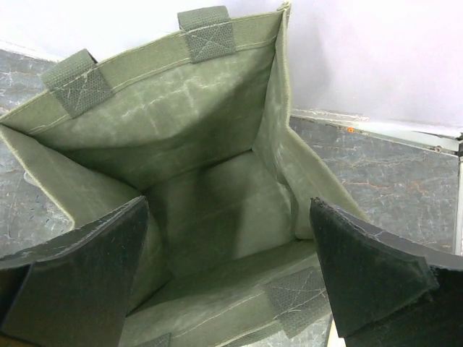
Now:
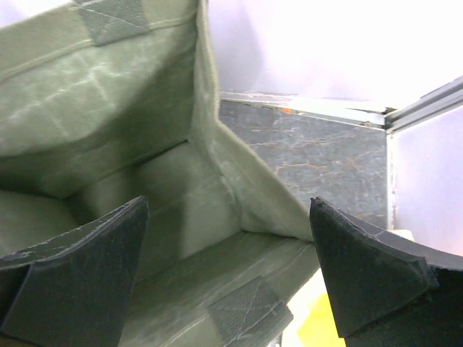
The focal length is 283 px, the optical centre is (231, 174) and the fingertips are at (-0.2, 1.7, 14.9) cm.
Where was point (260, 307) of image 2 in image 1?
[311, 290]
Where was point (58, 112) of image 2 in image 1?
[155, 114]
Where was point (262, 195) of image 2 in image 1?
[321, 196]
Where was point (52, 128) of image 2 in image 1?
[148, 127]
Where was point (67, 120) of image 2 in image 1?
[160, 121]
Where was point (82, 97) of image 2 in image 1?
[174, 103]
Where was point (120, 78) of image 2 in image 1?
[206, 89]
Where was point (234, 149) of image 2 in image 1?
[300, 152]
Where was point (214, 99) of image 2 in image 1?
[286, 109]
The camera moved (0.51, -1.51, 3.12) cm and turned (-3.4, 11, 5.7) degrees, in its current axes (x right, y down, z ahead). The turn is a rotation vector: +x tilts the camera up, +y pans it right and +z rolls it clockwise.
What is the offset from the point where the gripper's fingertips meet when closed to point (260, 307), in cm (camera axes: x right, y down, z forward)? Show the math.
Match in image 1: (311, 290)
Lens distortion: small
With the camera's turn undone = (311, 290) rotated by (3.4, -11, -5.7) degrees = (263, 262)
Parallax in y = 262 - 307 = -45 px
Pixels from centre = 262 - 174 = 88 px
Depth = (focal length * move down - pixels from centre * move ahead) / parallax = (283 * (-1.51) - 88 * 3.12) / (-45) = (-427.33 - 274.56) / (-45) = -701.89 / (-45) = 15.6 cm
Right of the camera = (x - centre x) * depth / focal length = (260 - 231) * 15.6 / 283 = 1.6 cm
Down from the camera = (y - centre y) * depth / focal length = (307 - 174) * 15.6 / 283 = 7.3 cm
From the fingertips = (right, down, depth) - fingertips = (1.6, 7.3, 15.6) - (-0.2, 1.7, 14.9) = (1.8, 5.6, 0.7) cm
Would the fingertips close on that exact spot? no
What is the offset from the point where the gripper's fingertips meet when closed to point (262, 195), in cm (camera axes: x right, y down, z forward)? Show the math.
Match in image 1: (321, 196)
Lens distortion: small
With the camera's turn undone = (321, 196) rotated by (3.4, -11, -5.7) degrees = (265, 173)
Parallax in y = 173 - 195 = -22 px
Pixels from centre = 173 - 174 = -1 px
Depth = (focal length * move down - pixels from centre * move ahead) / parallax = (283 * (-1.51) - (-1) * 3.12) / (-22) = (-427.33 - (-3.12)) / (-22) = -424.21 / (-22) = 19.3 cm
Right of the camera = (x - centre x) * depth / focal length = (262 - 231) * 19.3 / 283 = 2.1 cm
Down from the camera = (y - centre y) * depth / focal length = (195 - 174) * 19.3 / 283 = 1.4 cm
From the fingertips = (right, down, depth) - fingertips = (2.1, 1.4, 19.3) - (-0.2, 1.7, 14.9) = (2.3, -0.3, 4.4) cm
Would the fingertips close on that exact spot? no
